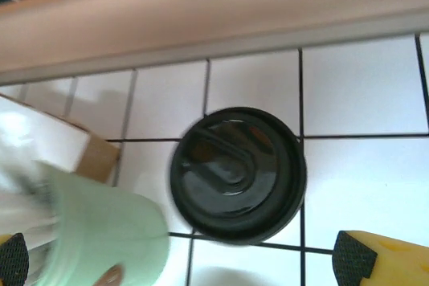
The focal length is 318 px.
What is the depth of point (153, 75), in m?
0.40
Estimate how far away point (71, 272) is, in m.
0.19
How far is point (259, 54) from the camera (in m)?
0.35
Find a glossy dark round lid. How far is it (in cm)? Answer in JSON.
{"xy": [238, 174], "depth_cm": 18.8}
